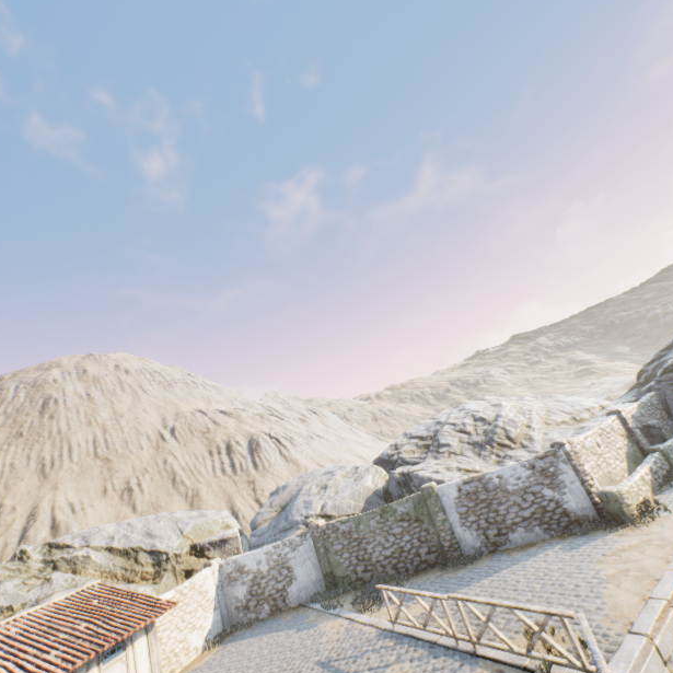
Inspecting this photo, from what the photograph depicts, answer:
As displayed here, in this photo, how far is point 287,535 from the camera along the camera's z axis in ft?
63.7

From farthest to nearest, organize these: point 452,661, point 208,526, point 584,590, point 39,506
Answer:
point 39,506 → point 208,526 → point 584,590 → point 452,661

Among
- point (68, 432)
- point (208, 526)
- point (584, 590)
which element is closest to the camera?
point (584, 590)

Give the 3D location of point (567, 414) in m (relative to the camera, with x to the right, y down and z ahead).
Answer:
(16.55, 5.67, 25.16)

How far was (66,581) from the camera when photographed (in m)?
17.4

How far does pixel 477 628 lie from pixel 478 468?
10.3 m

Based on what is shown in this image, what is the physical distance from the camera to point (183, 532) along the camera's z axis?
68.8 ft

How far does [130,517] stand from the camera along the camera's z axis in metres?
37.4

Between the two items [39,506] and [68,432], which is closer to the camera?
[39,506]

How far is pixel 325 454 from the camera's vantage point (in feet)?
172

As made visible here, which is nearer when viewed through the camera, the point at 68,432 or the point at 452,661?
the point at 452,661

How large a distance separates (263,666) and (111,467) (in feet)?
141

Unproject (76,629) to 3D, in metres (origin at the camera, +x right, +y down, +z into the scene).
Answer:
(-7.81, 8.84, 10.41)

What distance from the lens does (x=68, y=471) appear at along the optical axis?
4392 centimetres

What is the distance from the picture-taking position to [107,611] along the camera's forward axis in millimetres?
11334

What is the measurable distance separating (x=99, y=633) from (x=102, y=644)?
785mm

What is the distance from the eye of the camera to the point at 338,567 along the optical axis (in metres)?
17.1

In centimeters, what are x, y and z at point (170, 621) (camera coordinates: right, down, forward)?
(-728, 1250, 1521)

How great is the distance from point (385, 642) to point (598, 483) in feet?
34.4

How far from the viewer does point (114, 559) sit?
62.8 feet

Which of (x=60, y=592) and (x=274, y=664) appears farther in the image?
(x=60, y=592)

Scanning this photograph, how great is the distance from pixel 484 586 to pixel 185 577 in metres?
16.0

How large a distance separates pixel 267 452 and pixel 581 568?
4205 centimetres
